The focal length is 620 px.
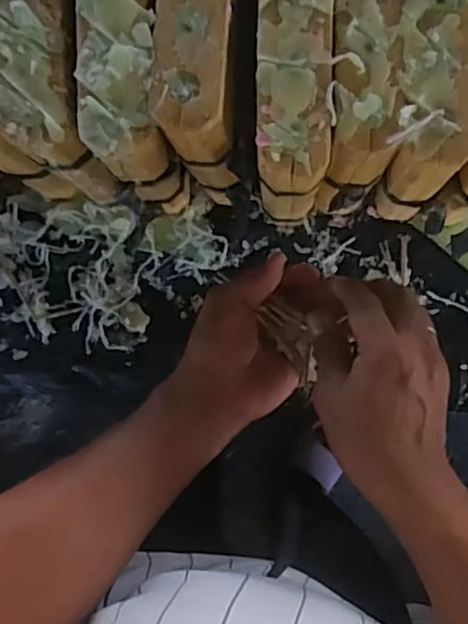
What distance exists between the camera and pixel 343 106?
1.252ft

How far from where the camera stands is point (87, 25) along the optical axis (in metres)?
0.396

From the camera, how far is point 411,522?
1.164ft

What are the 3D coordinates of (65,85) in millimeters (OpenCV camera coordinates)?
(-101, -136, 400)

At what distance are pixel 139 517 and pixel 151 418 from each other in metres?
0.065

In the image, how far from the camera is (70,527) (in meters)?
0.372

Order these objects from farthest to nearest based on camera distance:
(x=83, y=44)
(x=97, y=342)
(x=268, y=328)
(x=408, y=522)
(x=97, y=342) → (x=268, y=328) → (x=83, y=44) → (x=408, y=522)

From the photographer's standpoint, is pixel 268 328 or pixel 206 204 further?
pixel 206 204

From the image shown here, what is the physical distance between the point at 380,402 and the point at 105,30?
0.905 feet

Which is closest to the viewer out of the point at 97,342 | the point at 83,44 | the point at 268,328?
the point at 83,44

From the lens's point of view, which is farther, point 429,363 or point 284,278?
point 284,278

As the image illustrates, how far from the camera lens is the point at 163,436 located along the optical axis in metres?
0.412

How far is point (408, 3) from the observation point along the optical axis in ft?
1.259

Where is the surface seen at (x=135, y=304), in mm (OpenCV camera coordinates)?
(-92, -5, 604)

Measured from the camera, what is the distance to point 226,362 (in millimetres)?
431

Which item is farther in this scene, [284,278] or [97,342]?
[97,342]

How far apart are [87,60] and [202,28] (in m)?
0.072

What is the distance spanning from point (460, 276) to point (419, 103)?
244 mm

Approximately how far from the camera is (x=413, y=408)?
0.366m

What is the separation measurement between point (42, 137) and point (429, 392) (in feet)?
0.931

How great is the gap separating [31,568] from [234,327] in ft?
0.646

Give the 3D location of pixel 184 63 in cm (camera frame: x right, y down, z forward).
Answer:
(-2.8, -14.7, 38.8)

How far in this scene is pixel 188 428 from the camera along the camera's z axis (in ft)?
1.373
